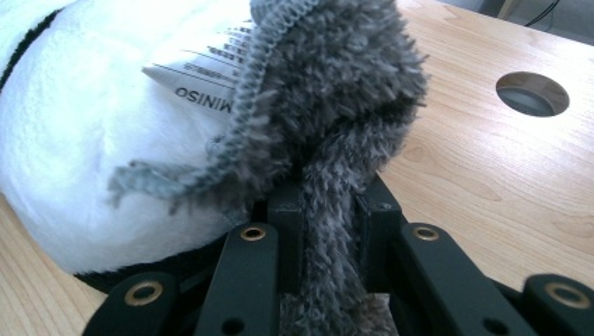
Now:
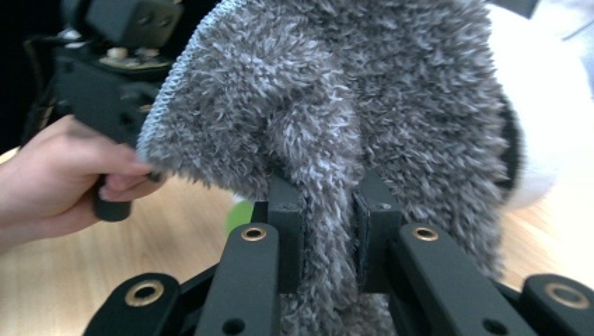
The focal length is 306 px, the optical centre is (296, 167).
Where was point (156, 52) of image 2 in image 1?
out of view
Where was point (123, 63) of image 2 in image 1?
out of view
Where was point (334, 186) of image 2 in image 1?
moved
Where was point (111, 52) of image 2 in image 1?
out of view
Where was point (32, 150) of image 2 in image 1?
out of view
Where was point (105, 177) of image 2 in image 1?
out of view
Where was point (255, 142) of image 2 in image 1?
moved
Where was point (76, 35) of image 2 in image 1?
out of view
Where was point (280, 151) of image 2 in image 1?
moved
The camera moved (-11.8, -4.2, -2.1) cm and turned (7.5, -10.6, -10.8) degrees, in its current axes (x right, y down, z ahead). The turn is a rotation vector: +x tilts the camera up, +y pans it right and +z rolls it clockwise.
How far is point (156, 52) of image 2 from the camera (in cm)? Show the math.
In image 1: out of view, so can't triangulate
Depth by eye ≈ 18.2 cm
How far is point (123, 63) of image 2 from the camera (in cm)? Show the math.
In image 1: out of view, so can't triangulate
Depth by eye ≈ 15.5 cm
